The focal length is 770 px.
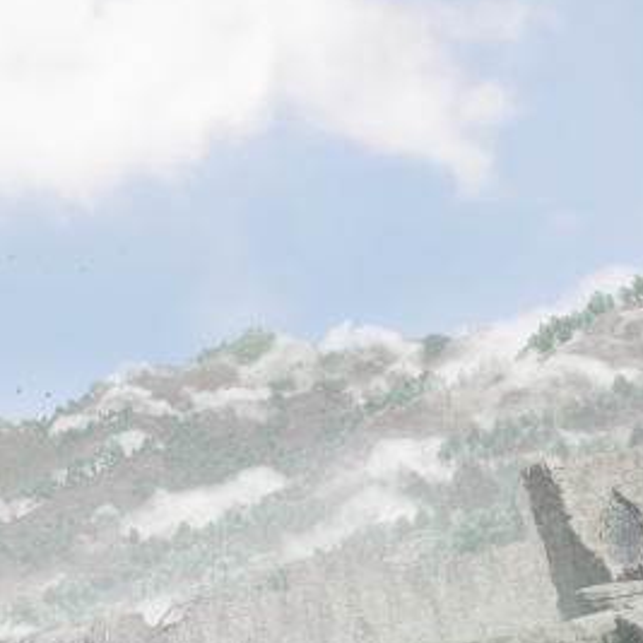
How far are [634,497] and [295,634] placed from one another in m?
32.2

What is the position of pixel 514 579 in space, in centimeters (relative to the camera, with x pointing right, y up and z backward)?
(1238, -1717, -4916)

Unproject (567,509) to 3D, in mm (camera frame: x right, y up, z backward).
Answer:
(7845, -6291, -24716)

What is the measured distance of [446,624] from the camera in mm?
49452

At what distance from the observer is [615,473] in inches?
1078

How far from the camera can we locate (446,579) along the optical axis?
167 ft

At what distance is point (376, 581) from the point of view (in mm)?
51768

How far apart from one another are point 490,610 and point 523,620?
215 centimetres

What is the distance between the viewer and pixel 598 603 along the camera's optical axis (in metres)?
20.9

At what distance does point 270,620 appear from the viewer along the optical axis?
5308 cm

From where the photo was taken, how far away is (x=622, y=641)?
13.2m

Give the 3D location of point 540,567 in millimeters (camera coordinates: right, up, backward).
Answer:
(14039, -16333, -49137)

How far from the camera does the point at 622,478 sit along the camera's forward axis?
27363 mm

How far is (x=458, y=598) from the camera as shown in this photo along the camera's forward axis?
49907mm
